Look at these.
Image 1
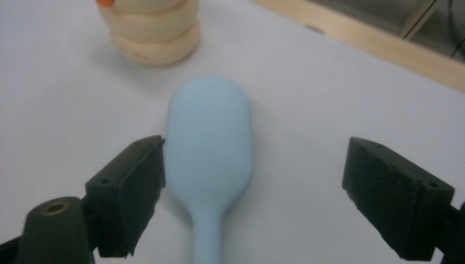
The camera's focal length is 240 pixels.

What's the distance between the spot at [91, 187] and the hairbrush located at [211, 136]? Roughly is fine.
12 centimetres.
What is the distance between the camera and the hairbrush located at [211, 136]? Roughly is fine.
18 centimetres.
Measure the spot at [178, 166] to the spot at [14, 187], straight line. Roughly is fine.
15 centimetres.
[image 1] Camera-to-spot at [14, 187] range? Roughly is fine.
20 centimetres.
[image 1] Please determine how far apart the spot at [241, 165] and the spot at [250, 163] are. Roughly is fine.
1 centimetre.
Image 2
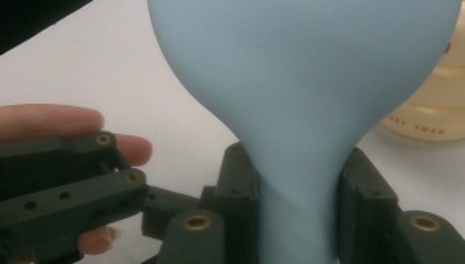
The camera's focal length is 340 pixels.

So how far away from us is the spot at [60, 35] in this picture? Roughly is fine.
41 centimetres.
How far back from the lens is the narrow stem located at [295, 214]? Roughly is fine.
8 centimetres.
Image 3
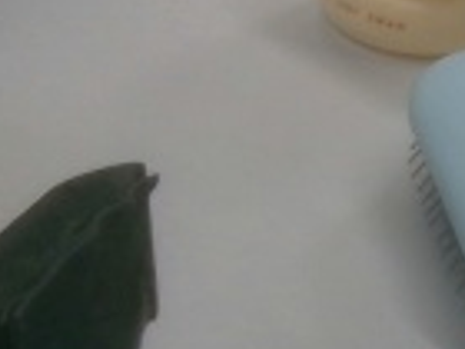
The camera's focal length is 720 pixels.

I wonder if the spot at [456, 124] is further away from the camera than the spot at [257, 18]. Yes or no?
No.
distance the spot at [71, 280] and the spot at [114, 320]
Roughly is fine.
1 centimetre.
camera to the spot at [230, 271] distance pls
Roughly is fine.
24 centimetres.
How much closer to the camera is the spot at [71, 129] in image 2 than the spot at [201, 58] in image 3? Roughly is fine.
19 centimetres.
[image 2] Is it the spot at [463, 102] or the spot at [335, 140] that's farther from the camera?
The spot at [463, 102].
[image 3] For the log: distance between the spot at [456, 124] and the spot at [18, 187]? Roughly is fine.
16 centimetres.
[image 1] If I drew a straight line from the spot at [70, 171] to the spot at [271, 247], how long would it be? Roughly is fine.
18 centimetres.
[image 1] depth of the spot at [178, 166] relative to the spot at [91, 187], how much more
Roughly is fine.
12 centimetres.
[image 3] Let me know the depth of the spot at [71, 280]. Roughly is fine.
8 centimetres.
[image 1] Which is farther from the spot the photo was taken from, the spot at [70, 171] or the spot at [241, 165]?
The spot at [70, 171].
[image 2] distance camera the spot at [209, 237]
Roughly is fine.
6 centimetres.
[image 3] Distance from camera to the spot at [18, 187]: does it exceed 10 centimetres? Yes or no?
Yes.
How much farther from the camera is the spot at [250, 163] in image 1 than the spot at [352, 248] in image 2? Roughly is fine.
11 centimetres.
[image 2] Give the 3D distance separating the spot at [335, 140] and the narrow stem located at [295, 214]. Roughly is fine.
2 centimetres.
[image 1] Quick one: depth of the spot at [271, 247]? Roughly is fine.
18 centimetres.
